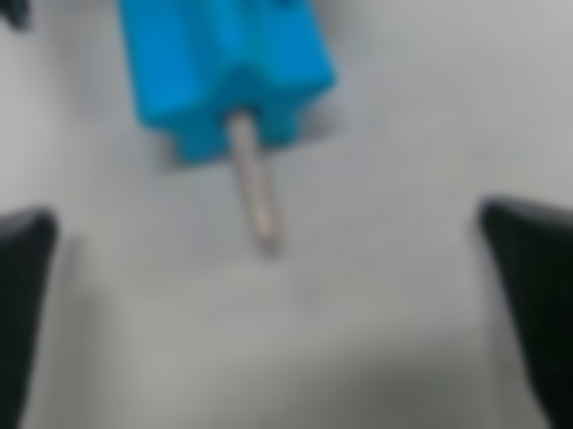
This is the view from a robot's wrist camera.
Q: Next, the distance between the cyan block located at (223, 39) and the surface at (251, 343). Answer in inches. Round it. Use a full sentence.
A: A straight line from the cyan block located at (223, 39) to the surface at (251, 343) would be 2 inches long.
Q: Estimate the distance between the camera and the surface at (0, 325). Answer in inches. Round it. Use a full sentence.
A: The surface at (0, 325) appears at a camera distance of 3 inches.
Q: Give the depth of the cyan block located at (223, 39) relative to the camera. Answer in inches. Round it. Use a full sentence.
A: From the viewpoint of this photo, the cyan block located at (223, 39) is 4 inches away.
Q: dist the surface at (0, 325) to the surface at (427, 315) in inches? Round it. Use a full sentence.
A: The distance of the surface at (0, 325) from the surface at (427, 315) is about 3 inches.
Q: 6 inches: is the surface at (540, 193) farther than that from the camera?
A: no
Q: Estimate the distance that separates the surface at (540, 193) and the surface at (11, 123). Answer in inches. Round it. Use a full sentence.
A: Measured in 3D, the distance from the surface at (540, 193) to the surface at (11, 123) is 4 inches.
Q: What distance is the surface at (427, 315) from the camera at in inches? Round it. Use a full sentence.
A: The depth of the surface at (427, 315) is 4 inches.
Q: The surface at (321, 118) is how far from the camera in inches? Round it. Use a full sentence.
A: In camera coordinates, the surface at (321, 118) has a depth of 5 inches.
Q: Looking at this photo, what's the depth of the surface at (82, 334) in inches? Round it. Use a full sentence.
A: In camera coordinates, the surface at (82, 334) has a depth of 4 inches.
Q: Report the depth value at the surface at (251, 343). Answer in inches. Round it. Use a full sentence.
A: From the viewpoint of this photo, the surface at (251, 343) is 4 inches away.
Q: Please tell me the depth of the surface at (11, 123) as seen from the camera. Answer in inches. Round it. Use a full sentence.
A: In camera coordinates, the surface at (11, 123) has a depth of 5 inches.
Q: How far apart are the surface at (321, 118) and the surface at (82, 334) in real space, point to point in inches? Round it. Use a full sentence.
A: The vector from the surface at (321, 118) to the surface at (82, 334) has a length of 2 inches.
